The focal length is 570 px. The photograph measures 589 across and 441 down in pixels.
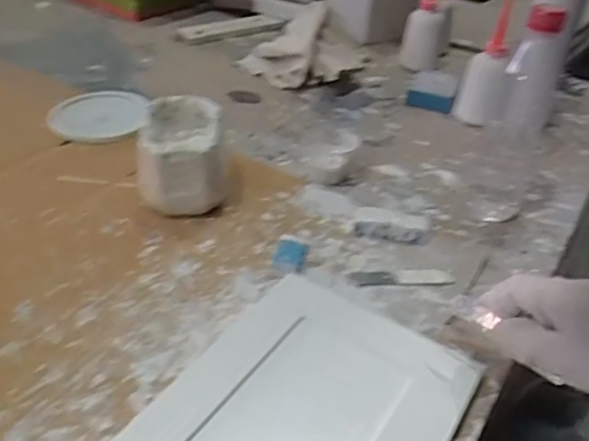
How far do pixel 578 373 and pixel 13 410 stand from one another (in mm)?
373

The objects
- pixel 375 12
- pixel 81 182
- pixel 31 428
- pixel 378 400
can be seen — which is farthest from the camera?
pixel 375 12

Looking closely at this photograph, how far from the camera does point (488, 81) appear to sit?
77.2cm

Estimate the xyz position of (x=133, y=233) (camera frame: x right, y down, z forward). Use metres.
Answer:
(-0.157, 0.013, 0.553)

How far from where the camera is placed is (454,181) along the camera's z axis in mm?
675

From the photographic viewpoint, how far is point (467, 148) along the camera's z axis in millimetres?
737

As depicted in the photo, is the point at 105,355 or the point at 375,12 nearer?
the point at 105,355

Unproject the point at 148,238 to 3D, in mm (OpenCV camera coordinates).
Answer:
(-141, 18, 545)

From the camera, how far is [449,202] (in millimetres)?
635

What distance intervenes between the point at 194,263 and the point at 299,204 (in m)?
0.140

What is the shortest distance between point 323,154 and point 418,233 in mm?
175

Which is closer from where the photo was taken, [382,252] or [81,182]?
[382,252]

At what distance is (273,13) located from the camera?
1.101 m

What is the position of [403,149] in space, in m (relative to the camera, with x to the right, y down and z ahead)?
(0.141, -0.092, 0.734)

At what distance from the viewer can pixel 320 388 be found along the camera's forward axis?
43.4 centimetres

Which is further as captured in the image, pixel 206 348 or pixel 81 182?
pixel 81 182

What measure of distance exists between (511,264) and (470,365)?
0.531 ft

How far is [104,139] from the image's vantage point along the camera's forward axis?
682mm

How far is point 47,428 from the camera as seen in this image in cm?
37.6

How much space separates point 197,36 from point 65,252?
0.602 m

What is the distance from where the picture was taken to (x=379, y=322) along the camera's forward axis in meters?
0.456

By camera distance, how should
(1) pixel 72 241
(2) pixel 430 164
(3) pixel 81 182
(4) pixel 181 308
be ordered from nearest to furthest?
(4) pixel 181 308, (1) pixel 72 241, (3) pixel 81 182, (2) pixel 430 164
